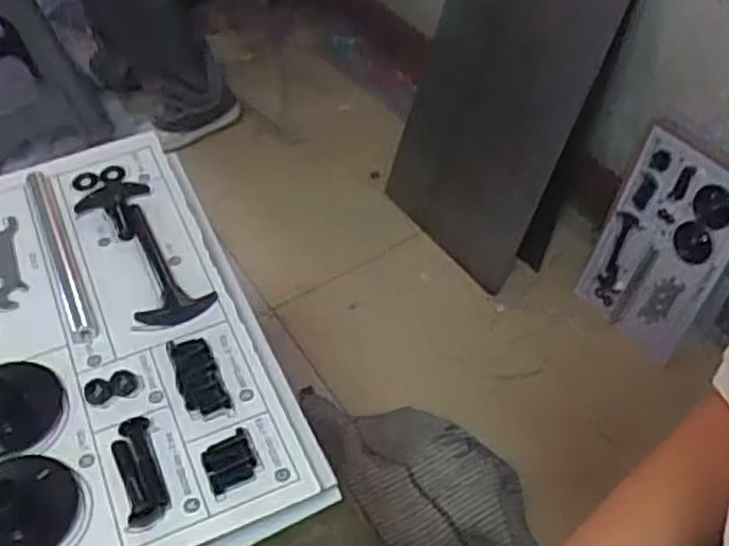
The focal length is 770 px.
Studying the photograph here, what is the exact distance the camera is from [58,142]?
2.009m

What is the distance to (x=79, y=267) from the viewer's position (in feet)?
1.904

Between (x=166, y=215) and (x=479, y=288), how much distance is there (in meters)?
0.982

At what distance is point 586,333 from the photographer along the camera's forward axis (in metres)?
1.456

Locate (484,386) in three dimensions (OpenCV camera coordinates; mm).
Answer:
(222, 210, 1407)

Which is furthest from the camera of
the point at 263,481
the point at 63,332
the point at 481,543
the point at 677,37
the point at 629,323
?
the point at 629,323

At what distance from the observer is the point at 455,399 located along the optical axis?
55.32 inches

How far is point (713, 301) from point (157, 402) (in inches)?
43.15

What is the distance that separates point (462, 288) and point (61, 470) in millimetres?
1132

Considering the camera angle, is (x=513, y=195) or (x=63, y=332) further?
(x=513, y=195)

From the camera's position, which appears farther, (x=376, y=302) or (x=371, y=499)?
(x=376, y=302)

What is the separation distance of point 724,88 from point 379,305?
739mm

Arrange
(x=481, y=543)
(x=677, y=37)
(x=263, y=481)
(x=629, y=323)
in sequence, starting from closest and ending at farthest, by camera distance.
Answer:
(x=263, y=481), (x=481, y=543), (x=677, y=37), (x=629, y=323)

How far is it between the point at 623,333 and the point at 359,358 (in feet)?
1.639

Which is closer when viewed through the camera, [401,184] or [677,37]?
[677,37]

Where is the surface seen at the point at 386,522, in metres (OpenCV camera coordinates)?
(0.031, 0.352, 1.080)

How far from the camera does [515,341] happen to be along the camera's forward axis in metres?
1.460

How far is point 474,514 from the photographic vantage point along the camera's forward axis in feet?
3.646

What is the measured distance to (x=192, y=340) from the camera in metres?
0.531

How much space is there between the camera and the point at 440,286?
1.546m

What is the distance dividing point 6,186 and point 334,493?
0.369 metres

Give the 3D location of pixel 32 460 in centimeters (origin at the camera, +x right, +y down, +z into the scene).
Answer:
(-20.1, 11.4, 46.9)

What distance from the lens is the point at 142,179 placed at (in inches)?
24.96
